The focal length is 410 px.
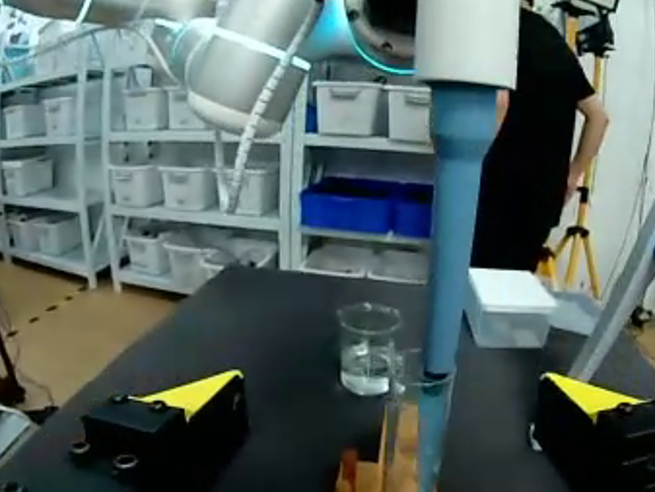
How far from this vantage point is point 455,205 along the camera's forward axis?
9.4 centimetres

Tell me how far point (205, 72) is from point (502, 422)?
430 millimetres

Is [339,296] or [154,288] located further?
[154,288]

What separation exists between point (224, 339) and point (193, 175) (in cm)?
165.6

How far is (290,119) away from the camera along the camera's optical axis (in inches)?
71.21

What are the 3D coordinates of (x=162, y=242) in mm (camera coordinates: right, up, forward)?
(-960, 18, 2241)

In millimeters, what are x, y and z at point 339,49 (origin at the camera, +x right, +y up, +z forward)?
(6, 172, 333)

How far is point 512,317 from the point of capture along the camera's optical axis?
0.479 meters

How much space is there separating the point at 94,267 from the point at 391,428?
272.3 centimetres

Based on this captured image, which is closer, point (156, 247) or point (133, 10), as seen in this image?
point (133, 10)

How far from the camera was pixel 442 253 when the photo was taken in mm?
100

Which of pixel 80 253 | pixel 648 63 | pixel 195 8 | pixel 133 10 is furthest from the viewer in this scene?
pixel 80 253

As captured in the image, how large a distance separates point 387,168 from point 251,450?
6.908 feet

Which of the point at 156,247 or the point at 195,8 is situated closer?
the point at 195,8

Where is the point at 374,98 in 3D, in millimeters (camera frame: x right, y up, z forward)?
(184, 621, 1641)

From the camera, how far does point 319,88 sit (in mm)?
1663

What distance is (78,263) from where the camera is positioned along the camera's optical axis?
7.894 feet

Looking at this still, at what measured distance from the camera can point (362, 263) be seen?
6.959 ft

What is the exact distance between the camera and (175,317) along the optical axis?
0.562 m

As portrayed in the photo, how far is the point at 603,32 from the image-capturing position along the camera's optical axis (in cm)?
136.1

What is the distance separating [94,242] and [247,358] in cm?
244.0

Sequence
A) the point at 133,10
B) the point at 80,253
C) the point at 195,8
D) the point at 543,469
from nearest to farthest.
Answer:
1. the point at 543,469
2. the point at 133,10
3. the point at 195,8
4. the point at 80,253

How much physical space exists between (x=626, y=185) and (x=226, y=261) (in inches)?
92.61
